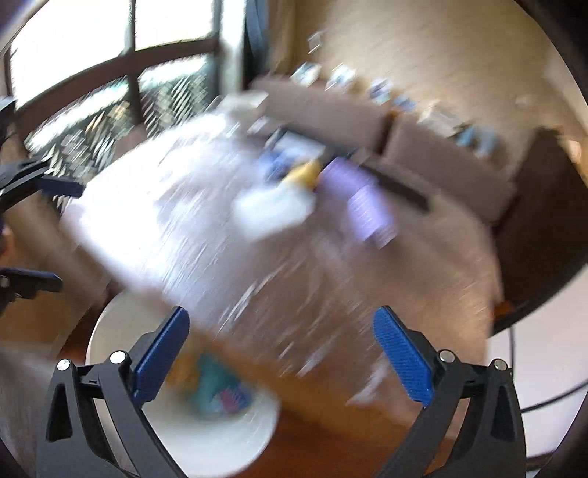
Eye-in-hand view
What's the z-distance of the surface at column 168, row 340 from the camera? (in m) roughly 0.082 m
Which is nearer to us in this shot, the surface at column 355, row 104 or the surface at column 430, row 285? the surface at column 430, row 285
Which is closest to the camera between the surface at column 350, row 376 and the surface at column 297, row 237? the surface at column 350, row 376
How far would I have to move to get from the surface at column 355, row 104 to the surface at column 394, row 354 in a straight line? (in m) roughly 1.384 m
Could you tell me how far apart the surface at column 430, row 285 and the surface at column 297, row 237 really are? (in m) roughly 0.178 m
What's the distance to the surface at column 394, row 354 from the camera position? (in m) roughly 0.084 m
what is distance of the surface at column 365, row 132 to the camera
(in m) roughly 1.163 m
